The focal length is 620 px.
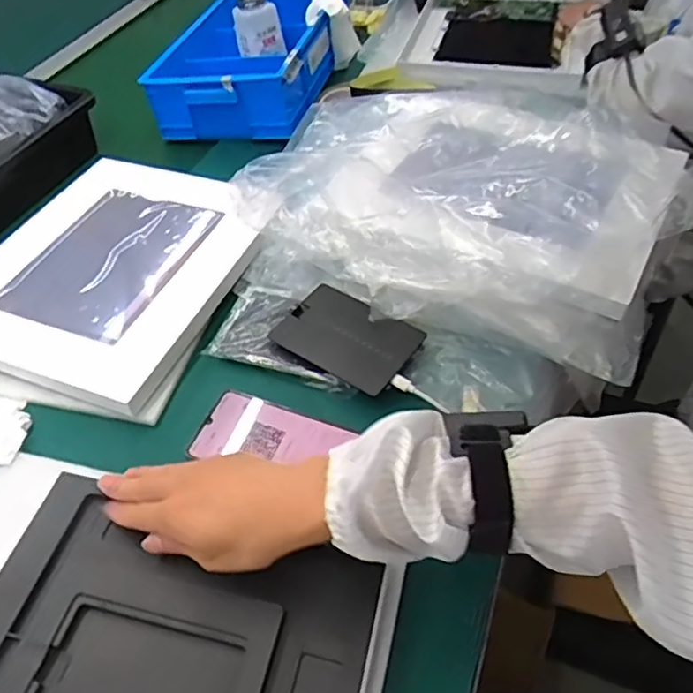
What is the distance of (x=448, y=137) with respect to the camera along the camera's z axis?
64.3cm

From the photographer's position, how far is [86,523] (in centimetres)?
43.1

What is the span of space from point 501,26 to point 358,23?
215mm

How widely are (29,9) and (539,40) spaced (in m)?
1.099

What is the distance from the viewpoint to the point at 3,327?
21.80 inches

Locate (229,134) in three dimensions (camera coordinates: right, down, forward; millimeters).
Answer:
(-148, -269, 785)

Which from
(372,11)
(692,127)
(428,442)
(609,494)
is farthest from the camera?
(372,11)

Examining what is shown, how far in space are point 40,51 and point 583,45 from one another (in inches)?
47.31

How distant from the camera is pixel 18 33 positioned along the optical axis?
1.359 m

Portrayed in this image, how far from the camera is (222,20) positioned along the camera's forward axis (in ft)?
2.708

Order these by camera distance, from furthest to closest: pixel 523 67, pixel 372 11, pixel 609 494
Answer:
pixel 372 11
pixel 523 67
pixel 609 494

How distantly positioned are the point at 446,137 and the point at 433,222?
0.157 metres

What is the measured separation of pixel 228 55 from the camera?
834 millimetres

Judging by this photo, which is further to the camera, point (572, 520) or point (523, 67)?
point (523, 67)

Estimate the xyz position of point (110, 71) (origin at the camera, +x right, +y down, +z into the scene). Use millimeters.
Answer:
(-498, -582, 1296)

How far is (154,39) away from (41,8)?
0.967 feet

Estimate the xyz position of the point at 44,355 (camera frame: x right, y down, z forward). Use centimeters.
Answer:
(-26.2, 0.8, 53.4)

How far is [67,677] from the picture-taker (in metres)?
0.371

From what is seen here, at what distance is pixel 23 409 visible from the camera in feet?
1.724

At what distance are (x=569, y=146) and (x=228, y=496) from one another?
0.468 metres

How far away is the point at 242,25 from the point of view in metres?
0.801

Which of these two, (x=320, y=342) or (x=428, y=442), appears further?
(x=320, y=342)

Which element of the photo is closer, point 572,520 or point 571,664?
point 572,520
